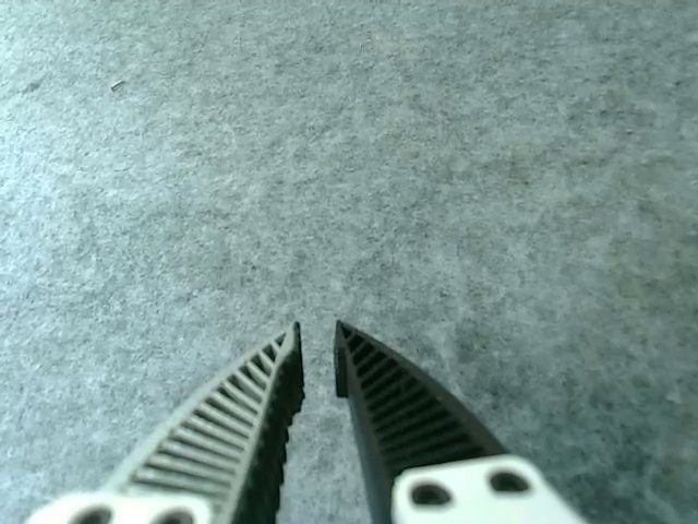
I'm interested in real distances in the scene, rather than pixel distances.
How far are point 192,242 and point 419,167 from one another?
3.93 inches

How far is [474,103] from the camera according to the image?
20.7cm

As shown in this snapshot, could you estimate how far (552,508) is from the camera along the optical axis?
66 mm

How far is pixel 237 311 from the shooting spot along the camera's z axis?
19.0 cm

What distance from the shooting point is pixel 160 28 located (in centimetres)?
27.9

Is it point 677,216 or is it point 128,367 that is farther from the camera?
point 128,367

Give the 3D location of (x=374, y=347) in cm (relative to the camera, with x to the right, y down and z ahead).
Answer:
(0.6, 1.9, 11.4)

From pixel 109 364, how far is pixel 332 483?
9.9 cm

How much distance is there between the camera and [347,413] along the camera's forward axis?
0.536 ft

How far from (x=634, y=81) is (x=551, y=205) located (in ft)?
0.215

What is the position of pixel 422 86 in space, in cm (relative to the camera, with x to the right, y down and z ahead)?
(3.3, -7.9, 21.8)

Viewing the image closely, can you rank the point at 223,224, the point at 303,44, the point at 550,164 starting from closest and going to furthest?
the point at 550,164, the point at 223,224, the point at 303,44

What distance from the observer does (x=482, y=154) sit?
195mm

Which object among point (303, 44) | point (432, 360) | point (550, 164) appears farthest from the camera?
point (303, 44)

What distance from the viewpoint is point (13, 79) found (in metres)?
0.290

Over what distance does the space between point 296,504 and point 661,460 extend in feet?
0.353

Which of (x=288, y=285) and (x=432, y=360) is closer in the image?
(x=432, y=360)

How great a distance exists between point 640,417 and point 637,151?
9.6 cm

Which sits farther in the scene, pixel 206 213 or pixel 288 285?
pixel 206 213

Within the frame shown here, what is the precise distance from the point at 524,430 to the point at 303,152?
0.140 meters

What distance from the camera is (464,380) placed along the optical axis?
160 millimetres

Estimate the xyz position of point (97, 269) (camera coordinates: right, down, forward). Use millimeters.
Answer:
(-108, 2, 213)

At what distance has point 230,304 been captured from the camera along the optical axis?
0.629 feet
